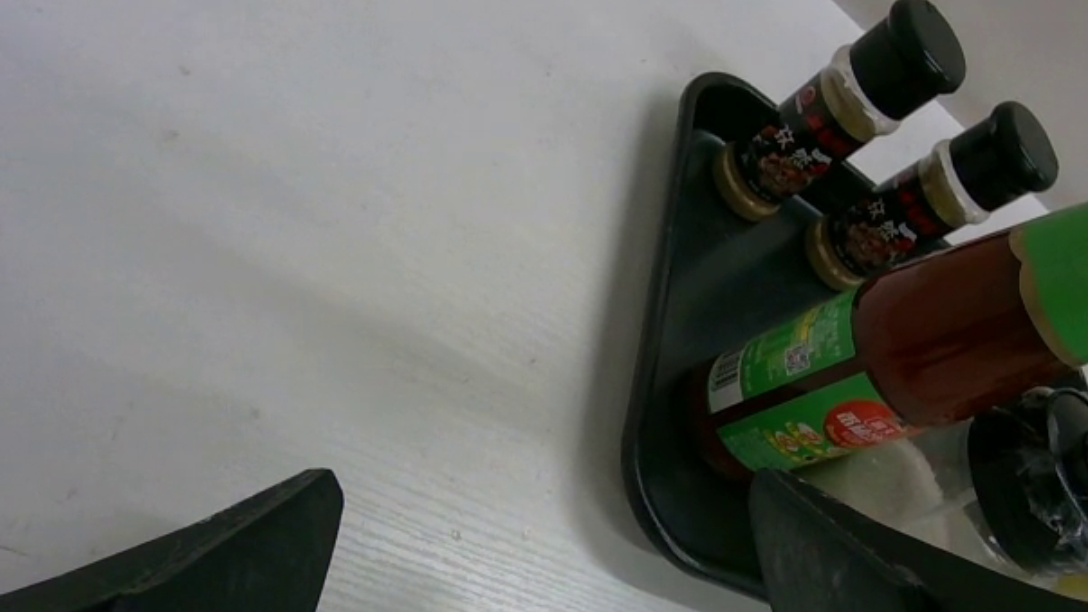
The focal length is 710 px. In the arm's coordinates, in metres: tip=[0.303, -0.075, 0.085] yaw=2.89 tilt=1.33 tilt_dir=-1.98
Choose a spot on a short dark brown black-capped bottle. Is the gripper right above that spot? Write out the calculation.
Short dark brown black-capped bottle: pixel (908, 62)
Going straight down, the gripper lands at: (412, 546)
Error right in the image ≈ 0.137 m
Error up in the image ≈ 0.177 m
Image right, in the arm's axes = (cos(yaw), sin(yaw)) = (cos(2.89), sin(2.89)) = (-0.969, 0.249)
Image up, in the arm's axes = (-sin(yaw), cos(yaw)) = (-0.249, -0.969)
Move = error right * image right + error up * image up = 0.137 * (-0.969, 0.249) + 0.177 * (-0.249, -0.969) = (-0.177, -0.137) m
Goal = tip + move = (0.303, -0.075) + (-0.177, -0.137) = (0.126, -0.212) m
Length of the move = sqrt((-0.177)^2 + (-0.137)^2) = 0.224 m
Lined up (within 0.02 m)? 0.224 >= 0.02, so no
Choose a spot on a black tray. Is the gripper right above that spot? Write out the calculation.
Black tray: pixel (731, 278)
Going straight down, the gripper lands at: (412, 546)
Error right in the image ≈ 0.139 m
Error up in the image ≈ 0.137 m
Image right, in the arm's axes = (cos(yaw), sin(yaw)) = (cos(2.89), sin(2.89)) = (-0.969, 0.249)
Image up, in the arm's axes = (-sin(yaw), cos(yaw)) = (-0.249, -0.969)
Move = error right * image right + error up * image up = 0.139 * (-0.969, 0.249) + 0.137 * (-0.249, -0.969) = (-0.169, -0.098) m
Goal = tip + move = (0.303, -0.075) + (-0.169, -0.098) = (0.134, -0.173) m
Length of the move = sqrt((-0.169)^2 + (-0.098)^2) = 0.195 m
Lined up (within 0.02 m)? 0.195 >= 0.02, so no
